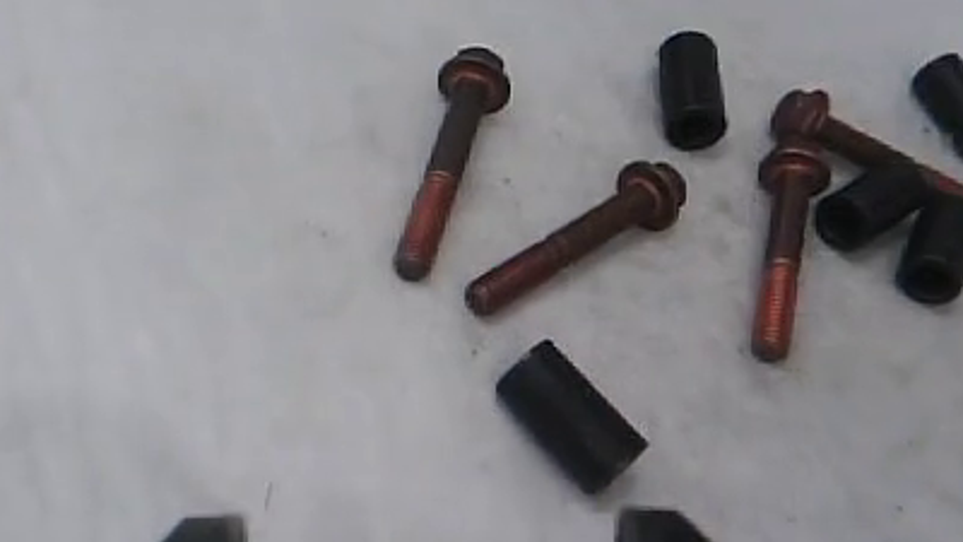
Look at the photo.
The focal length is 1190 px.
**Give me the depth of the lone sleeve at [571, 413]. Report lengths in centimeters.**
26.2 cm

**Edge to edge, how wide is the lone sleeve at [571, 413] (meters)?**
0.017 m

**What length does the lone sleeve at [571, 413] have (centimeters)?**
3.3 cm

